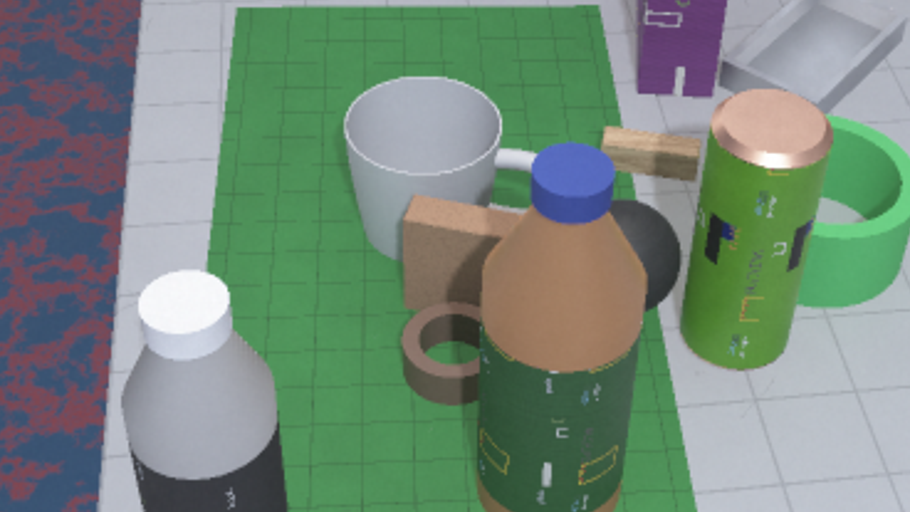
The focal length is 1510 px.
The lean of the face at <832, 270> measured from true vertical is 0 deg.
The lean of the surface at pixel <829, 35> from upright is 90 deg.
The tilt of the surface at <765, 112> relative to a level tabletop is 0 deg.
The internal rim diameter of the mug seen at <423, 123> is 7.4 centimetres.
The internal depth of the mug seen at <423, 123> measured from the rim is 6.3 centimetres.
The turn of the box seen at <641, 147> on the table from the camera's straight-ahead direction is 79 deg.
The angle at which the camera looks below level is 44 deg.
